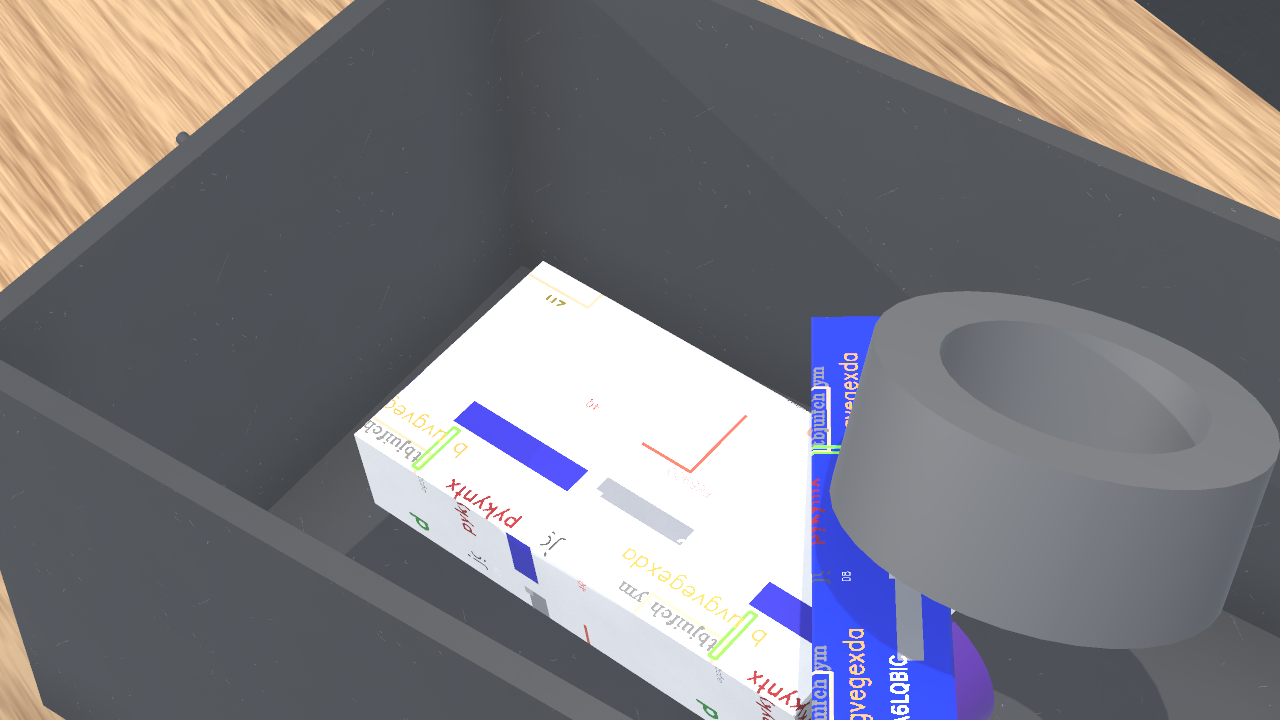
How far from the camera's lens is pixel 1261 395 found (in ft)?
2.60

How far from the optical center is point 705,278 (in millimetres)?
924

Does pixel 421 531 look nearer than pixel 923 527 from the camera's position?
No

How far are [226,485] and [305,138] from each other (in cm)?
12.7

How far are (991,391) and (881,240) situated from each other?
124 mm

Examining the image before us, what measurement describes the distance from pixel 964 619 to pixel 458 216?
0.23 metres

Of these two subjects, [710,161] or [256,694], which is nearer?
[256,694]

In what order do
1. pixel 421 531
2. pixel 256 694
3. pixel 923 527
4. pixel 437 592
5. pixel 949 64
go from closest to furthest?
pixel 923 527
pixel 256 694
pixel 421 531
pixel 437 592
pixel 949 64

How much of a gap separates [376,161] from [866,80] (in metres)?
0.17

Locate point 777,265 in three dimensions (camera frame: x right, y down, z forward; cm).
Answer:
(4.8, -3.3, 89.5)

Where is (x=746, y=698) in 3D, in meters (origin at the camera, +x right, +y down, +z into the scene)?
(0.030, 0.095, 0.728)

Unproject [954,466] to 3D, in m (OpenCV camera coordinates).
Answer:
(0.081, 0.027, 0.663)

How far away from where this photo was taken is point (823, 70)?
819 millimetres

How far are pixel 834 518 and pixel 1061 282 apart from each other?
5.04 inches

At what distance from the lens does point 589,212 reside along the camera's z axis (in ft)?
3.08

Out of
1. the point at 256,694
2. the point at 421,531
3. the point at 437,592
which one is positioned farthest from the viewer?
the point at 437,592

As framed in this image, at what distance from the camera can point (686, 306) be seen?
0.94m

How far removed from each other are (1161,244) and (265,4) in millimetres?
469

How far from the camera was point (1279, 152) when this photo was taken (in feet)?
3.37

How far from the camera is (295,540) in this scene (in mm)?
680

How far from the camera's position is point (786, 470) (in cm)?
77.0

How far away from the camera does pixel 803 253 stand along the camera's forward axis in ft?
2.89
